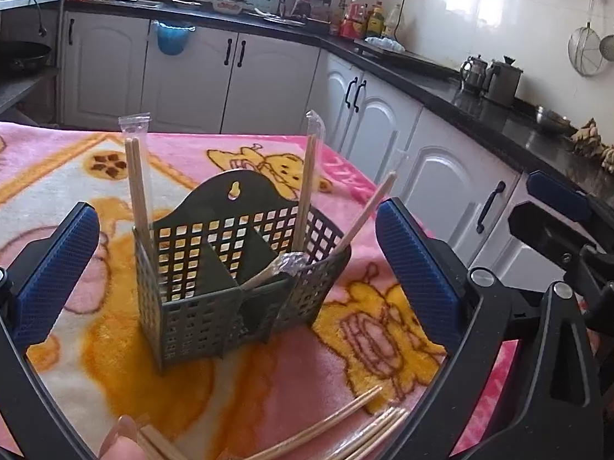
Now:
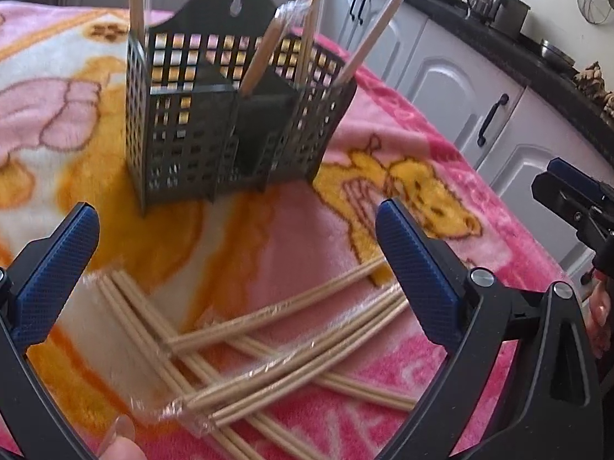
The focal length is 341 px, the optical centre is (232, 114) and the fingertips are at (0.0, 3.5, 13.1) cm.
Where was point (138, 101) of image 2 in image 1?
[149, 287]
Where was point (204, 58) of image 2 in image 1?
[206, 244]
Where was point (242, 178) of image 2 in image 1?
[248, 336]
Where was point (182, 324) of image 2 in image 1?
out of view
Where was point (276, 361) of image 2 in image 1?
out of view
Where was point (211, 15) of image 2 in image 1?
[211, 201]
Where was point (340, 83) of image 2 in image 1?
[336, 253]
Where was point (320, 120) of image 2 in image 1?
[319, 279]
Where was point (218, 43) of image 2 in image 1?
[218, 226]
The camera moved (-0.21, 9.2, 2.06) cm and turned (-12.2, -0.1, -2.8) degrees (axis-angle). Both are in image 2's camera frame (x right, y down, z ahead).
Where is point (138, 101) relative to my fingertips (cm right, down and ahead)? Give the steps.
Match in image 1: (149, 287)
Lens distortion: too large to triangulate
Depth ≈ 22.1 cm
Right of the camera ≈ -6.3 cm
Down from the camera ≈ -0.9 cm
From the fingertips = (right, down, depth) - fingertips = (-6.3, -0.9, 22.1) - (0.0, 3.5, 13.1) = (-6.3, -4.4, 9.0) cm
Would closing now pinch that exact spot? no
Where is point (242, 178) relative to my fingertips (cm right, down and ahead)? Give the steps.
Match in image 1: (248, 336)
Lens distortion: too large to triangulate
Depth ≈ 28.2 cm
Right of the camera = (x - centre x) * depth / focal length = (242 - 232) * 28.2 / 341 = 0.8 cm
Down from the camera = (y - centre y) * depth / focal length = (178 - 114) * 28.2 / 341 = 5.3 cm
From the fingertips = (right, down, depth) - fingertips = (0.8, 5.3, 28.2) - (0.0, 3.5, 13.1) = (0.8, 1.8, 15.1) cm
Would closing now pinch that exact spot? no
